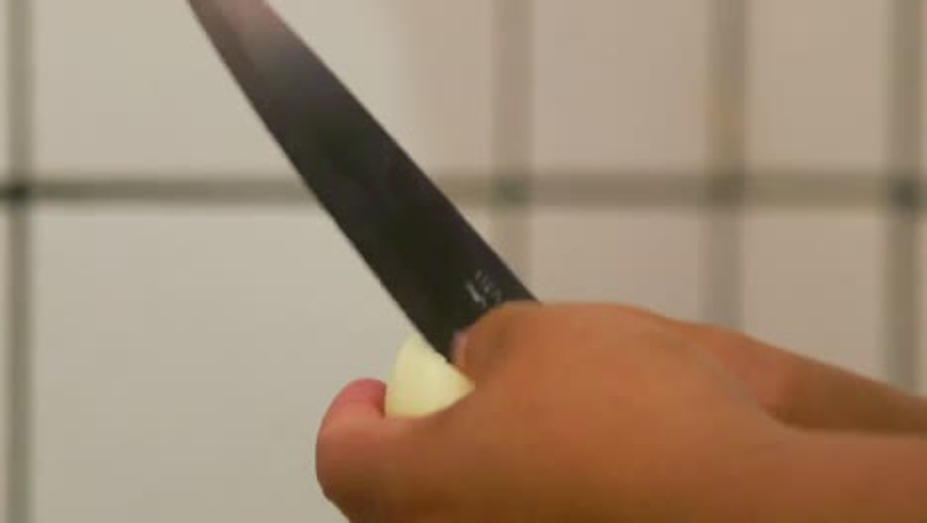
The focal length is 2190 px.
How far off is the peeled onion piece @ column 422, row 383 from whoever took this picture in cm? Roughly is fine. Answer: about 75 cm
